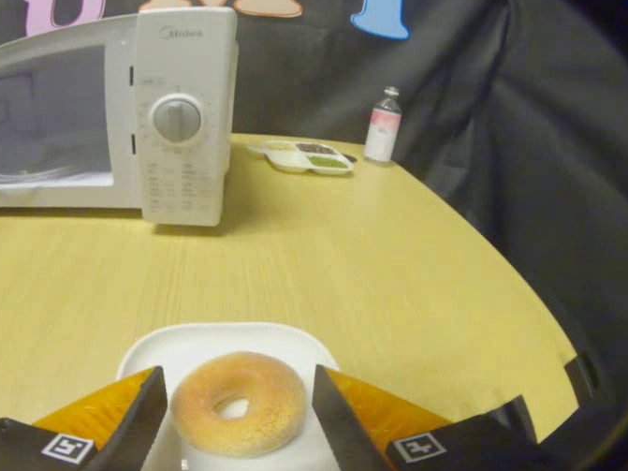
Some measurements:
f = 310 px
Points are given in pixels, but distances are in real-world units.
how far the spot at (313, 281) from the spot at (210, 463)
Going straight from the spot at (313, 281) to the spot at (210, 463) covers 7.4in.

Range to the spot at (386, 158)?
The camera sees the spot at (386, 158) at a depth of 24.4in.

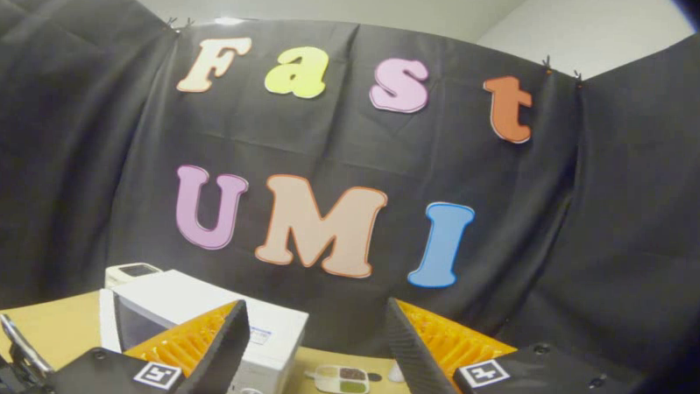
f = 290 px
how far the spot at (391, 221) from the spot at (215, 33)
Going straight from the spot at (391, 221) to the spot at (215, 33) covers 42.9in.

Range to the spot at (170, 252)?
The camera sees the spot at (170, 252) at a depth of 32.5in.

